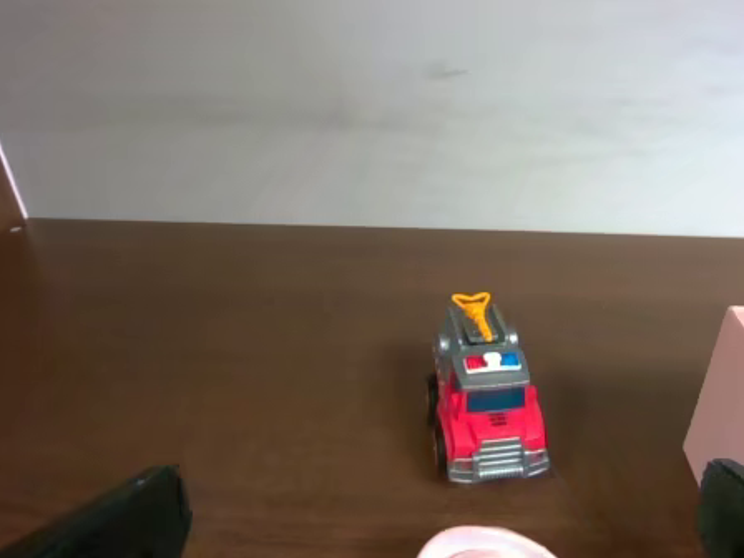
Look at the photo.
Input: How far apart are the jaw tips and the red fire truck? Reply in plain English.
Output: Straight-line range from the fingertips to the red fire truck: 8.1 inches.
